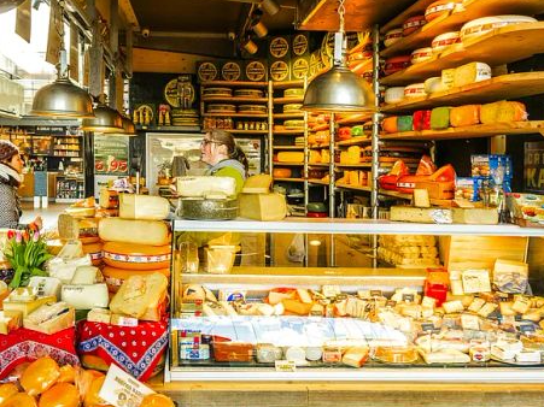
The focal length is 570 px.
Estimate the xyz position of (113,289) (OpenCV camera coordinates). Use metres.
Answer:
(-0.76, 0.42, 2.70)

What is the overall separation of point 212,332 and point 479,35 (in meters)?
2.10

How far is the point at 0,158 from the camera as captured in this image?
474 cm

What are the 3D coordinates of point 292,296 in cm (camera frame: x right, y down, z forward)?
(10, 49, 301)

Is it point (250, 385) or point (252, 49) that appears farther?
point (252, 49)

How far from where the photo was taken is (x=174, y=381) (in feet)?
7.91

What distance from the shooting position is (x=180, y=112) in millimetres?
10158

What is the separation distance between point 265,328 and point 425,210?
1001 millimetres

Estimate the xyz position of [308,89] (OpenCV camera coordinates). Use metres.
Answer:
(0.22, -0.69, 3.46)

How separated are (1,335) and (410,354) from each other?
1.74 m

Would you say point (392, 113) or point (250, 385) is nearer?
point (250, 385)

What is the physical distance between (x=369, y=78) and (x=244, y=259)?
2.67m

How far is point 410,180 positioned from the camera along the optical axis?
4.51 metres

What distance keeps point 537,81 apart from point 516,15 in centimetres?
68

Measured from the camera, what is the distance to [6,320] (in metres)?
2.13

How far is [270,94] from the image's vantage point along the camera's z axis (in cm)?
977

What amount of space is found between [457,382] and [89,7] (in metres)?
4.94

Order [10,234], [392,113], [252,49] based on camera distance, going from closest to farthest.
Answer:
[10,234], [392,113], [252,49]

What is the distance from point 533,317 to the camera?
276 cm

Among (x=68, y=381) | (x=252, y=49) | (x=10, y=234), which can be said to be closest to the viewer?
(x=68, y=381)

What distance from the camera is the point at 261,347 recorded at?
2546 millimetres

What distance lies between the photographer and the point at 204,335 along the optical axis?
2.54 m

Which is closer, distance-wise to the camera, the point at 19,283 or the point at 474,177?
the point at 19,283
